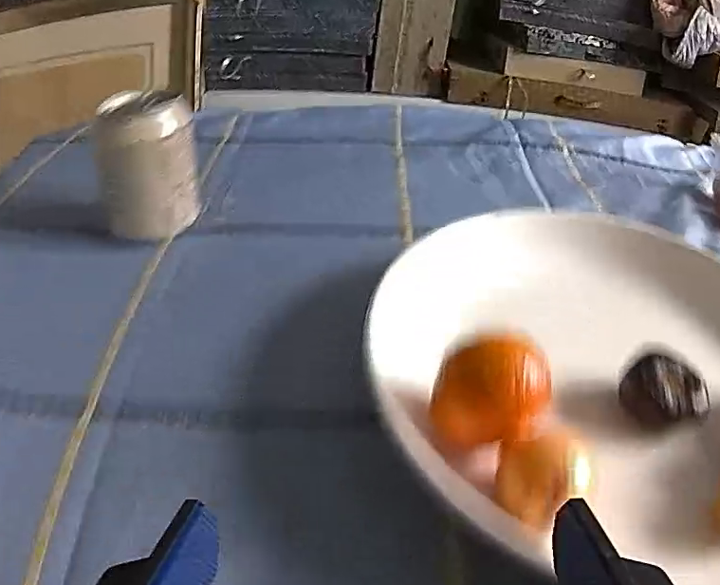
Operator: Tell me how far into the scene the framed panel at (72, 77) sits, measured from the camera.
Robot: approx. 112.3 centimetres
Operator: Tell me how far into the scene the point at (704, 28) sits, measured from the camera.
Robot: approx. 103.4 centimetres
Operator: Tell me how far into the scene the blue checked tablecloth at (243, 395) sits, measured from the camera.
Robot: approx. 25.8 centimetres
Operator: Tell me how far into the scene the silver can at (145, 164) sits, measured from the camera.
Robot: approx. 33.3 centimetres
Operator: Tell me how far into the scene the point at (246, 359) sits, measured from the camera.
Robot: approx. 27.8 centimetres
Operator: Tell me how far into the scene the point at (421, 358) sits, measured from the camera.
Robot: approx. 25.7 centimetres
